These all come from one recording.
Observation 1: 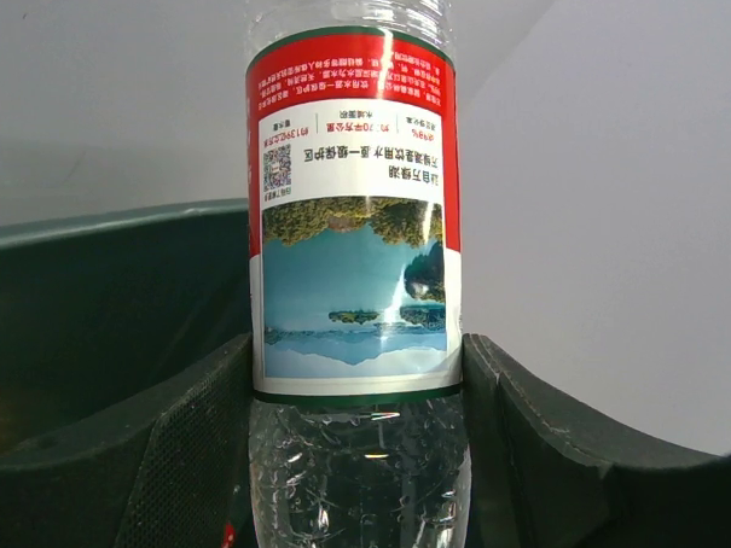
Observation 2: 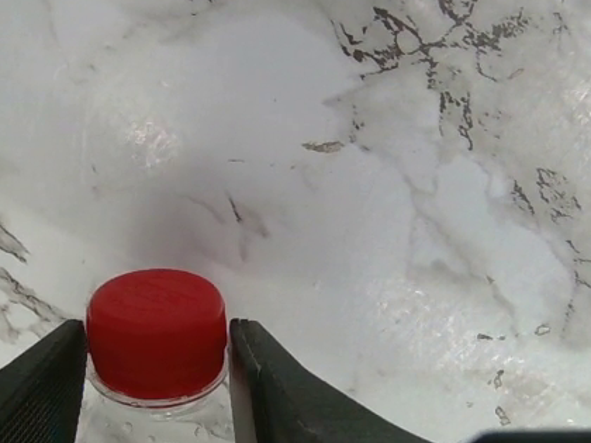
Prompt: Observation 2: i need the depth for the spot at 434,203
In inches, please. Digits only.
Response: 6.2

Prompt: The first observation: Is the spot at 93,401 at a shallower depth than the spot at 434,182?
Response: no

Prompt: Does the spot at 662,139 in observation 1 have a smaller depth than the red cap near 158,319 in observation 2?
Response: no

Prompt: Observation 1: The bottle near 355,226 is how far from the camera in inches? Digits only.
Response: 4.8

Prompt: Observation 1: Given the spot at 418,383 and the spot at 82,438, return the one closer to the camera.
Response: spot at 82,438

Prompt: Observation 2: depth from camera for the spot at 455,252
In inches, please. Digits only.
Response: 6.4

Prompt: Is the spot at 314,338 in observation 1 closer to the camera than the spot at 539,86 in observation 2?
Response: yes

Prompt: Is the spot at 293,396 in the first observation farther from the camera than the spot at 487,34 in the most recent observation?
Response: no

